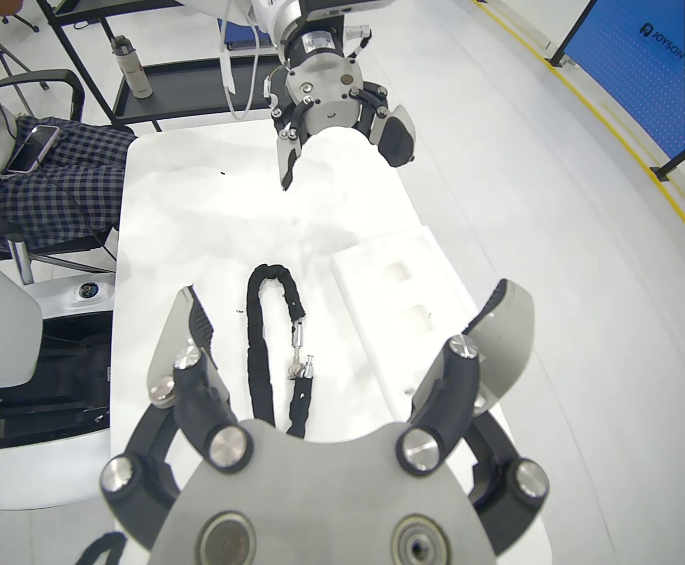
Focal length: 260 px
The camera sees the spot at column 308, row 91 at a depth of 24.4 cm.
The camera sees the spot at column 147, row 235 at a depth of 48.0 cm.
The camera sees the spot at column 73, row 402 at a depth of 61.6 cm.
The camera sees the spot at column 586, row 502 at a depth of 84.1 cm.
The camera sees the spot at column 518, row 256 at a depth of 125.7 cm.
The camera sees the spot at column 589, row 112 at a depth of 187.5 cm.
